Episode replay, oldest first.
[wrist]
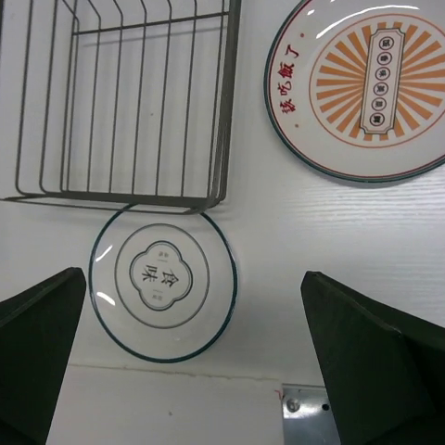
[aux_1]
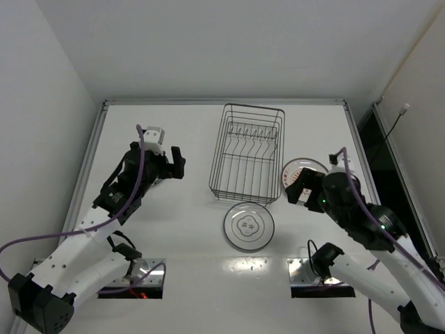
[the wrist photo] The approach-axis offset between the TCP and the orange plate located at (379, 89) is 233mm.
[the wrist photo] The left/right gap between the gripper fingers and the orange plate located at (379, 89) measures 175mm right.
